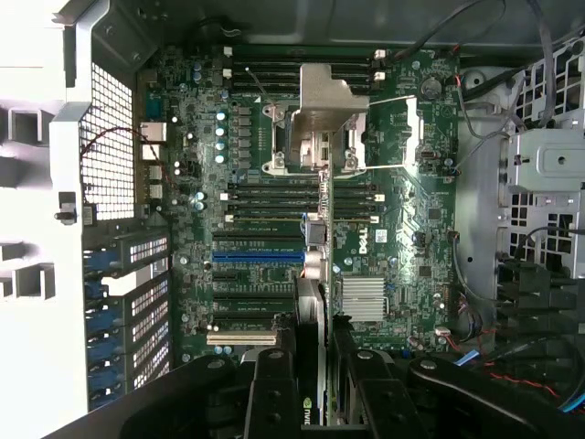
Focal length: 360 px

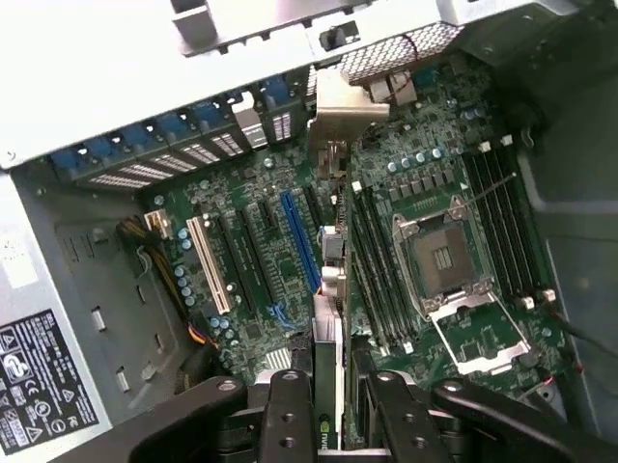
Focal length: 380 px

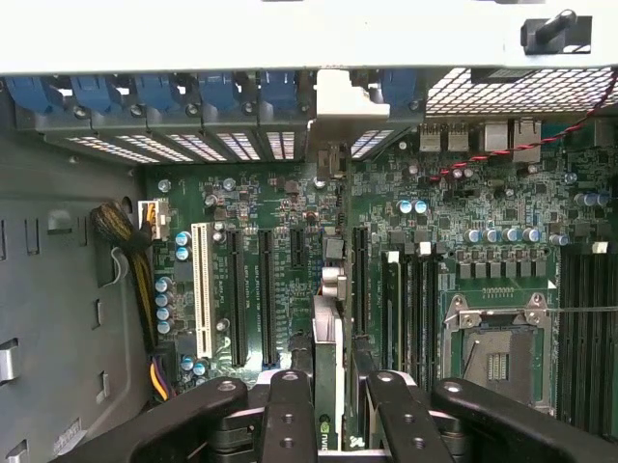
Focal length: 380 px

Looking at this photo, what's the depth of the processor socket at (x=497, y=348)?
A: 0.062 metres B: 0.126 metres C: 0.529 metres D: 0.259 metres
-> D
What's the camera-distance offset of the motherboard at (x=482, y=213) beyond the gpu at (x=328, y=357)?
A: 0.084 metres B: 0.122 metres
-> B
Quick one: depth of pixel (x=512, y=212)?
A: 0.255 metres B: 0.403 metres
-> A
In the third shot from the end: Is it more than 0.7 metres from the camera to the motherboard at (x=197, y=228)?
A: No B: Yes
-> A
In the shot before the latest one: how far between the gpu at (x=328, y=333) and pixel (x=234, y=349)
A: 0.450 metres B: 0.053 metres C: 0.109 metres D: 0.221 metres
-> D
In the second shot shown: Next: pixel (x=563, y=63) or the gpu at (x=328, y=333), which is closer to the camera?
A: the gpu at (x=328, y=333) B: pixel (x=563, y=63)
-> A
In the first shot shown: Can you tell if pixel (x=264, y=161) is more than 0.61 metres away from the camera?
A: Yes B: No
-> B
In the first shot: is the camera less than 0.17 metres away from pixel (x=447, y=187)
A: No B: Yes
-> A
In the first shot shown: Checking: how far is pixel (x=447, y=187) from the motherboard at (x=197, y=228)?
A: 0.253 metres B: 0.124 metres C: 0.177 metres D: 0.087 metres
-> A
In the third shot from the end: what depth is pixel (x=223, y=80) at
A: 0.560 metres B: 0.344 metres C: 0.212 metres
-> B
